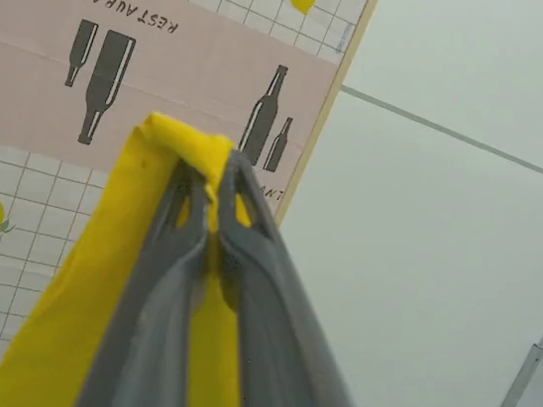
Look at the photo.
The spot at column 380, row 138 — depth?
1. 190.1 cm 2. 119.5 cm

2. 119.5 cm

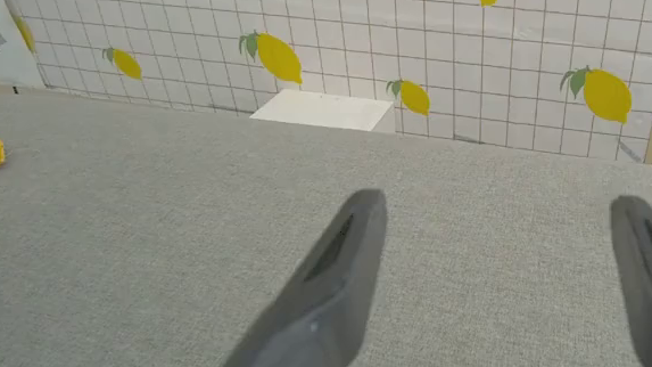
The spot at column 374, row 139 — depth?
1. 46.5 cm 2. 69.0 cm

1. 46.5 cm

